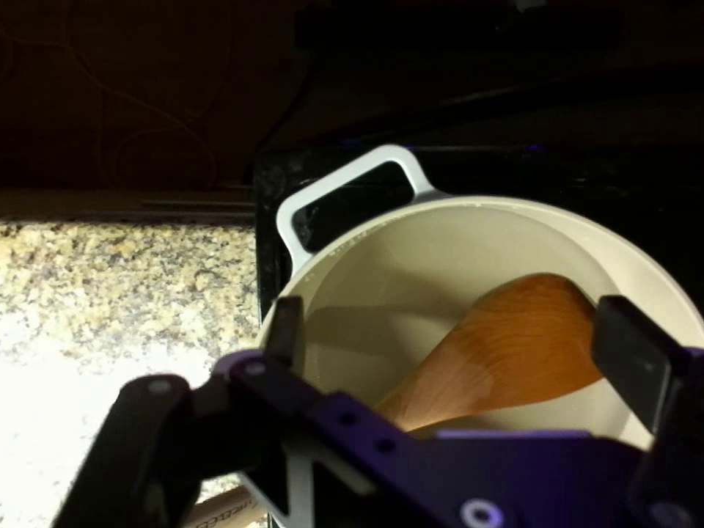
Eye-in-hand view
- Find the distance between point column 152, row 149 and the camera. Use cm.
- About 132.9 cm.
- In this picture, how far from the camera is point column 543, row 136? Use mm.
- About 392 mm.
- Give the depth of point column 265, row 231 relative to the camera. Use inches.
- About 15.3 in.
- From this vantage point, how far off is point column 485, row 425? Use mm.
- About 385 mm.
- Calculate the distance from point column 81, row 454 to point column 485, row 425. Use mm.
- About 388 mm.
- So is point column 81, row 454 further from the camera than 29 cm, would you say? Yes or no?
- Yes.
